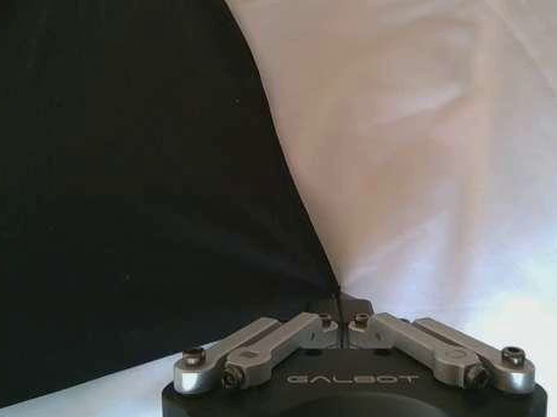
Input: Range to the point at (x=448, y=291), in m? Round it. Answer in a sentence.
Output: The point at (x=448, y=291) lies at roughly 0.22 m from the camera.
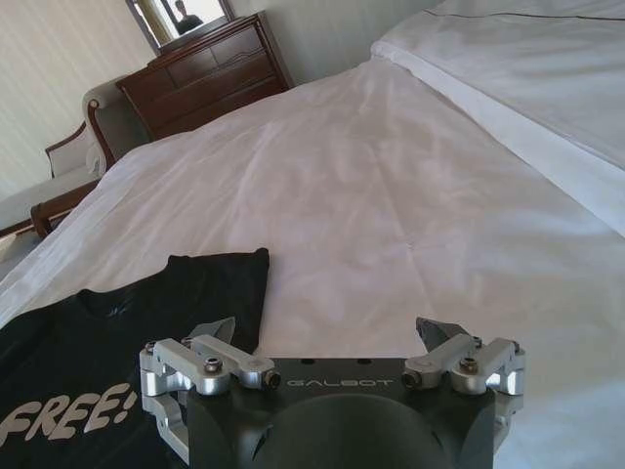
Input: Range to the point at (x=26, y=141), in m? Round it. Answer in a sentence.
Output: The point at (x=26, y=141) lies at roughly 3.50 m from the camera.
